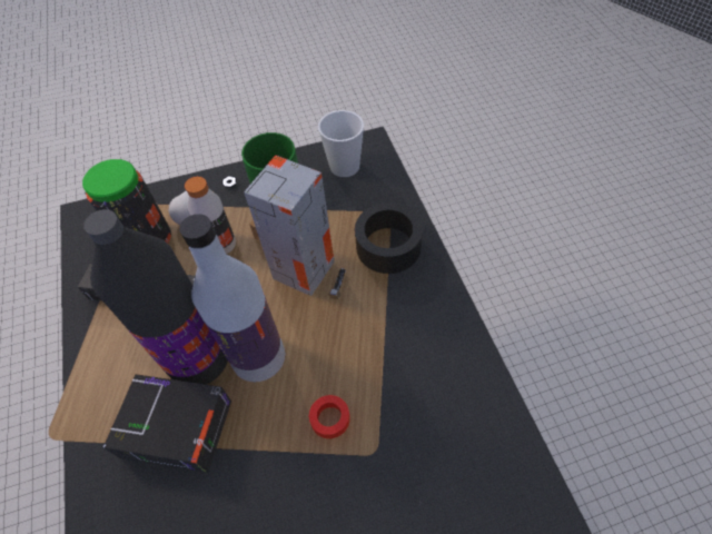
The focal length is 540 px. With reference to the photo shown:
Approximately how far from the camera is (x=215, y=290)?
1.906 feet

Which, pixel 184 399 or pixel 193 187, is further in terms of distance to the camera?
pixel 193 187

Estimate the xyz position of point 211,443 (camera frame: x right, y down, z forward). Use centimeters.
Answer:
(-18.0, 22.2, 68.8)

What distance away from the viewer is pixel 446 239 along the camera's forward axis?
172.0cm

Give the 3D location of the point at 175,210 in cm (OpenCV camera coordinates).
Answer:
(-28.9, -9.1, 87.9)

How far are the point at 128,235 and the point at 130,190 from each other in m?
0.264

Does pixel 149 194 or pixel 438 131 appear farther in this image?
pixel 438 131

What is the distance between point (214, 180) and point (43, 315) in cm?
99.0

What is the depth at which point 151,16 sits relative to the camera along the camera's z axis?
2513 mm

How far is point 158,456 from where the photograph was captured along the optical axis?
2.142ft

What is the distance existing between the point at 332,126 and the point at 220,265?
454 mm

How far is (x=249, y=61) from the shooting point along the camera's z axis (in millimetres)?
2292

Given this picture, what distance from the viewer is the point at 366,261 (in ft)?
2.756

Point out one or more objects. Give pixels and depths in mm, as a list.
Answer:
- jar [125,197]: 778 mm
- bottle [152,298]: 571 mm
- box [169,423]: 674 mm

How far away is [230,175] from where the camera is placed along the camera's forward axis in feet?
3.213

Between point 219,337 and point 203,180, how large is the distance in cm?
25.2

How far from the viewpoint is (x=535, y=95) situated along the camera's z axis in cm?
209.5

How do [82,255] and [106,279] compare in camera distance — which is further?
[82,255]
